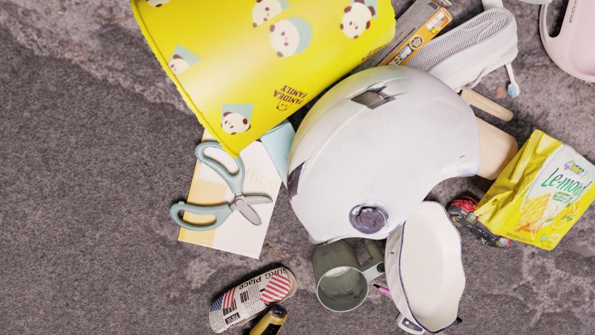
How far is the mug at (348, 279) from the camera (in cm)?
71.6
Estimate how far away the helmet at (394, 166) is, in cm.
53.0
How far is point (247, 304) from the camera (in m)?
0.698
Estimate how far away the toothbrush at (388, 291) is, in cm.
77.4
